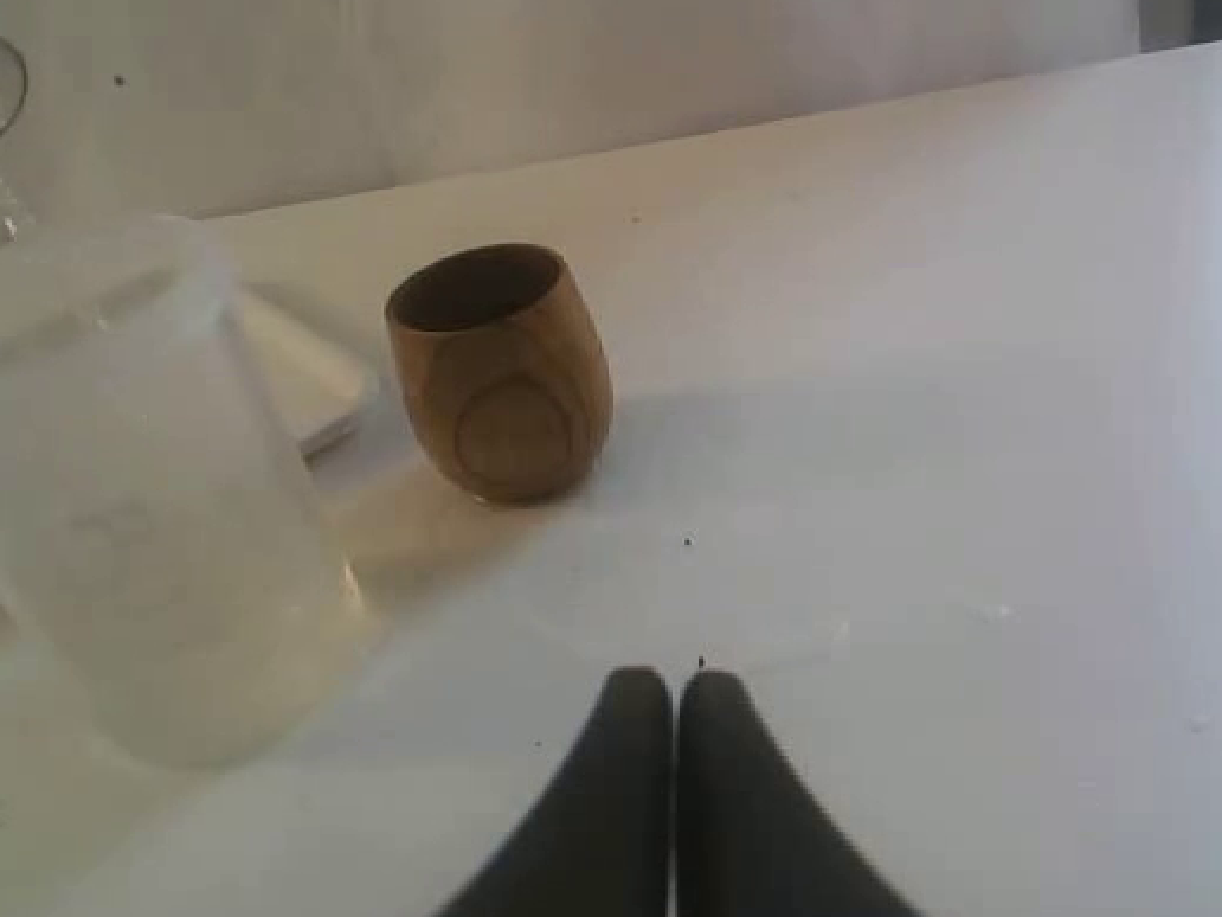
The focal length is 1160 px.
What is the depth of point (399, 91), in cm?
76.4
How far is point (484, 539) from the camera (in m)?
0.457
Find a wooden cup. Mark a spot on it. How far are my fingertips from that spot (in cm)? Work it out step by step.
Where the fingertips would meet: at (672, 800), depth ≈ 12.0 cm
Wooden cup: at (500, 375), depth ≈ 42.4 cm
Ahead = object depth − fingertip depth = 42.4 − 12.0 = 30.4 cm
Right of the fingertips ≈ -5.9 cm
Down from the fingertips ≈ -6.9 cm
Straight-line distance = √(ahead² + right² + down²) = √(30.4² + (-5.9)² + (-6.9)²) = 31.7 cm
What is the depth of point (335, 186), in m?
0.806
